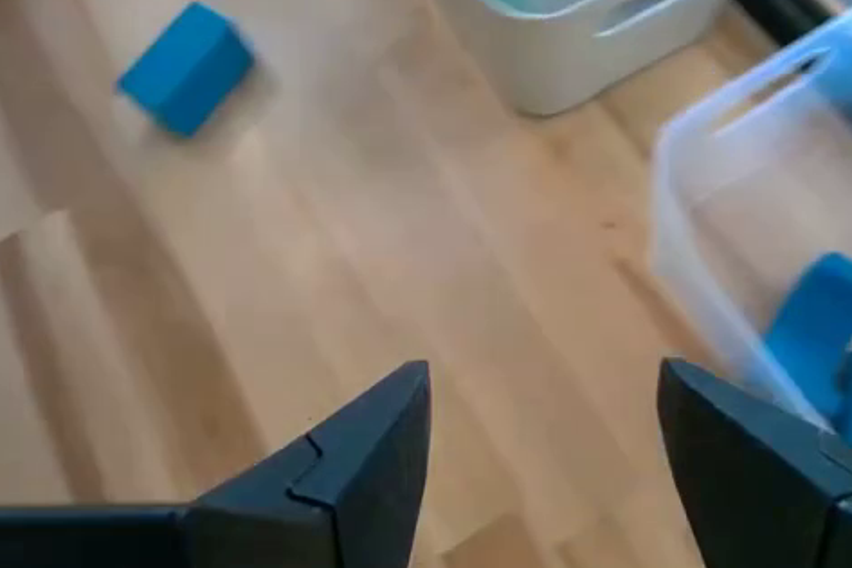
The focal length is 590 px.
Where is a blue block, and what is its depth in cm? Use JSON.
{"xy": [193, 64], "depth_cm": 29.2}
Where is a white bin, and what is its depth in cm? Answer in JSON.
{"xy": [562, 24], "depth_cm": 23.1}
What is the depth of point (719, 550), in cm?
8.3
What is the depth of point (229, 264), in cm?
29.0
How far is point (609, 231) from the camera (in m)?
0.282
